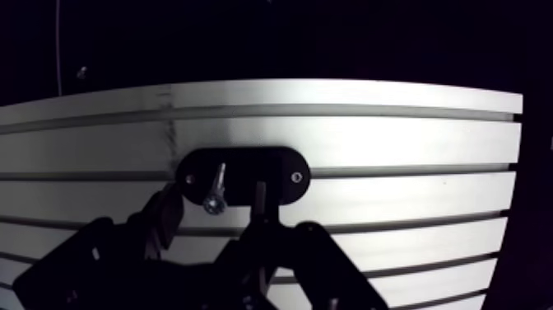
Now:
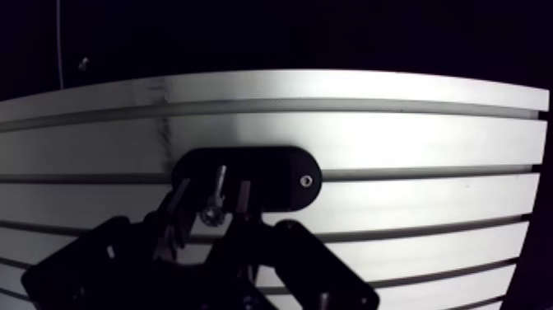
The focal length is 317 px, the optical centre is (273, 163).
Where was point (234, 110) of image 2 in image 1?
[233, 114]
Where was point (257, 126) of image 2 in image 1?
[253, 129]
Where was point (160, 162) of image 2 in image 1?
[165, 160]
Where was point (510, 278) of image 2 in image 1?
[492, 271]
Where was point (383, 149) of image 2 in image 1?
[365, 149]
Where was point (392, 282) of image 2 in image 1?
[376, 273]
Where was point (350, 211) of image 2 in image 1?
[337, 205]
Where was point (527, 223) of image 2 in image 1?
[506, 218]
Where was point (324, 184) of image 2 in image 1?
[313, 180]
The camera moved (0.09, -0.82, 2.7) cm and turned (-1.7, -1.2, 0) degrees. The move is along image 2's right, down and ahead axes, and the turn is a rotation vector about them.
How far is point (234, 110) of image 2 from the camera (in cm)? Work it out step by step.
Match in image 1: (233, 114)
Lens distortion: small
Corrected for the turn = (233, 114) rotated by (1.7, 1.2, 0) degrees = (240, 104)
Parallax in x = 240 − 234 = 6 px, too small to triangulate
Estimated depth ≈ 21.5 cm
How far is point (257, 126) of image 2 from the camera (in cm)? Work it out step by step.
Match in image 1: (253, 129)
Lens distortion: small
Corrected for the turn = (253, 129) rotated by (1.7, 1.2, 0) degrees = (260, 119)
Parallax in y = 119 − 126 = -7 px, too small to triangulate
Estimated depth ≈ 21.3 cm
